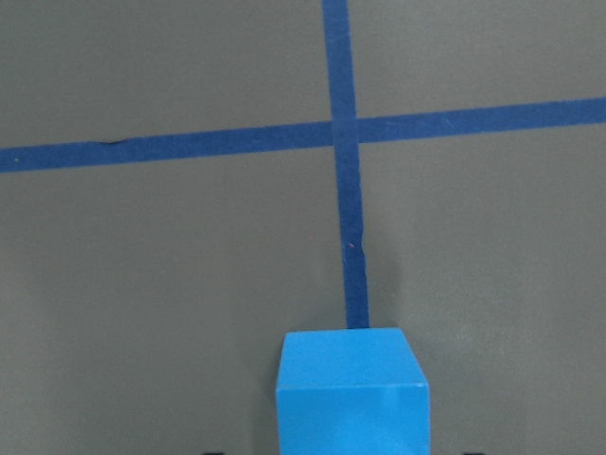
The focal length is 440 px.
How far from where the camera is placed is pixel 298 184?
0.18 meters

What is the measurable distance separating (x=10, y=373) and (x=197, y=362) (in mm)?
84

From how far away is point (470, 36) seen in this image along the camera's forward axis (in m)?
0.17

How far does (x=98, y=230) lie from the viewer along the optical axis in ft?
0.61

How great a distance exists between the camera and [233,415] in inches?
7.68

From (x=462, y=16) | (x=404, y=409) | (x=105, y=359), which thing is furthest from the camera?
(x=105, y=359)

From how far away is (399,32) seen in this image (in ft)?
0.56

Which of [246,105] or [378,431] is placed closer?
[378,431]

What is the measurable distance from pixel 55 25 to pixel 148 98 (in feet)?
0.15

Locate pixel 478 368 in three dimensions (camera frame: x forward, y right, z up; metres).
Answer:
(0.190, 0.076, -0.062)

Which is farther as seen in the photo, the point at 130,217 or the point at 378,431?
the point at 130,217

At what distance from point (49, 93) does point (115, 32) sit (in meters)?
0.04

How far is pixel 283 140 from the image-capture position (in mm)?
178

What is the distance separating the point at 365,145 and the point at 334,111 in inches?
0.74

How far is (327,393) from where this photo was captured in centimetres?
12.6

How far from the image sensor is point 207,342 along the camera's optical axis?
7.50 inches

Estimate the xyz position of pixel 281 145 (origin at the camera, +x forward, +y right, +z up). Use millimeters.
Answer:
(179, -9, 33)

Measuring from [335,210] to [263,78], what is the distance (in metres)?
0.06

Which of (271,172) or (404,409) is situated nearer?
(404,409)

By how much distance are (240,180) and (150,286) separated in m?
0.06

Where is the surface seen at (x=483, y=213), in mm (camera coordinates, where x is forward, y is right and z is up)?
(181, 75, 5)

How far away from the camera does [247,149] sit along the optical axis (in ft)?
0.59

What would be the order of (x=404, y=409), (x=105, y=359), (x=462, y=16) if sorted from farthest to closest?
(x=105, y=359) → (x=462, y=16) → (x=404, y=409)
